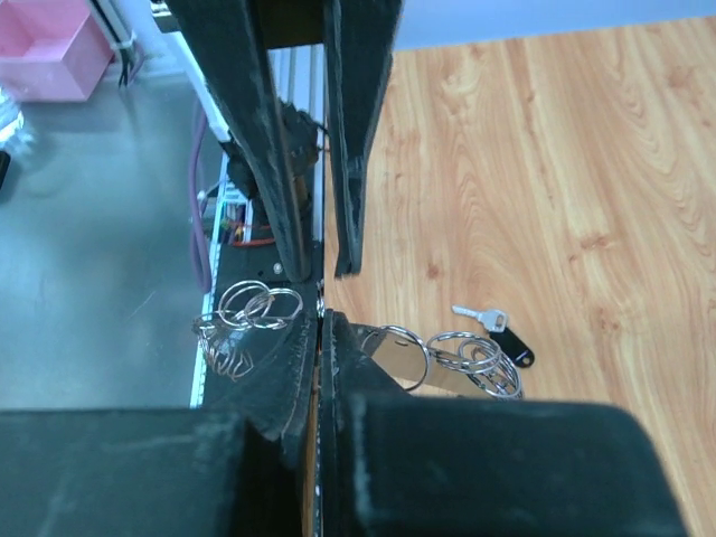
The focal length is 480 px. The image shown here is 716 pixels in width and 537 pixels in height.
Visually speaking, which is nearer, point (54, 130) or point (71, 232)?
point (71, 232)

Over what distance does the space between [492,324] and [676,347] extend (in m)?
0.16

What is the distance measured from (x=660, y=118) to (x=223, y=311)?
0.55m

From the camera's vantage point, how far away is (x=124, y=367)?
0.48m

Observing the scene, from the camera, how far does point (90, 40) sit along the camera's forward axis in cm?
65.1

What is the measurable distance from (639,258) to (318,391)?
19.87 inches

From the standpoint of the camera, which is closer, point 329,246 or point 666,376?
point 666,376

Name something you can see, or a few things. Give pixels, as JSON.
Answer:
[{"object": "pink box", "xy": [46, 45]}]

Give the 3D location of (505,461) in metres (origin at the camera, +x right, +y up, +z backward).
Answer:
(0.010, -0.013, -0.033)

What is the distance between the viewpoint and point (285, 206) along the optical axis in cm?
13.1

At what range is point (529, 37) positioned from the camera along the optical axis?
66.2cm

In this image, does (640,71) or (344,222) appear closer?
(344,222)

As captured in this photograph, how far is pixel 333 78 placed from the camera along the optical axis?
0.11 meters

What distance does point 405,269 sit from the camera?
0.52 metres

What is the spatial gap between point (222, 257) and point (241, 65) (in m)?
0.45

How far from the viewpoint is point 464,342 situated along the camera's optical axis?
0.47 meters

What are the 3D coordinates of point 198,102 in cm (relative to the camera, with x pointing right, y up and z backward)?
(-22.4, 23.3, -65.4)

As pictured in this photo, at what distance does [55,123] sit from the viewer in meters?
0.66
